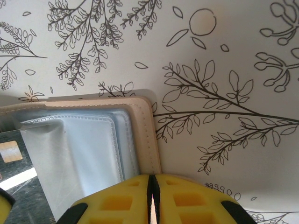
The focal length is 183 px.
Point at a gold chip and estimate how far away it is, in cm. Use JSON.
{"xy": [10, 151], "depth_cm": 10.3}
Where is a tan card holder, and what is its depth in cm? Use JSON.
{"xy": [145, 133], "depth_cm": 8.4}
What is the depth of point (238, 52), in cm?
6.3
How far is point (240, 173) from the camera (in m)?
0.080
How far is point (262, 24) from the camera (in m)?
0.058
